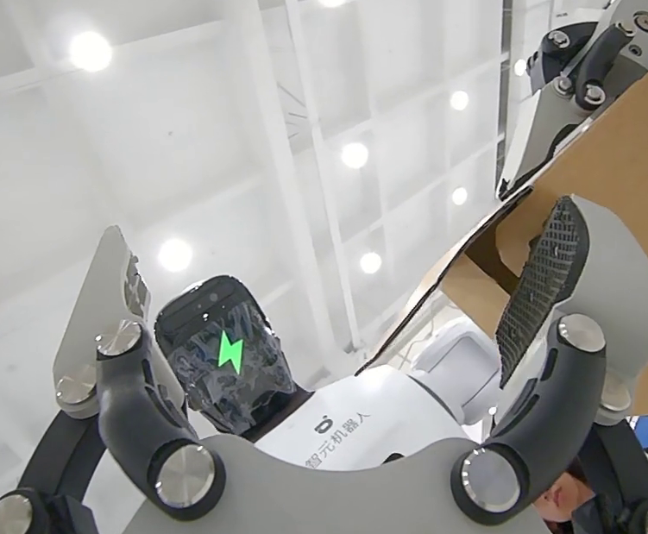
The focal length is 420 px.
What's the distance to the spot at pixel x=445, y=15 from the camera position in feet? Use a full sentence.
The photo places the spot at pixel x=445, y=15 at a depth of 12.6 feet.
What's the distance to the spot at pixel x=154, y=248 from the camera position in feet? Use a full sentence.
The photo places the spot at pixel x=154, y=248 at a depth of 12.1 feet.
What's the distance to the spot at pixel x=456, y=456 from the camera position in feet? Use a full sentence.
The photo places the spot at pixel x=456, y=456 at a depth of 0.2 feet.
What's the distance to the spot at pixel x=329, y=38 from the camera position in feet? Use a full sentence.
The photo places the spot at pixel x=329, y=38 at a depth of 11.2 feet.
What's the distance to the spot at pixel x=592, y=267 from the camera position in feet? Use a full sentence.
The photo places the spot at pixel x=592, y=267 at a depth of 0.3 feet.
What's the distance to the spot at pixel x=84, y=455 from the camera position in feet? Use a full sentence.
The photo places the spot at pixel x=84, y=455 at a depth of 0.3 feet.
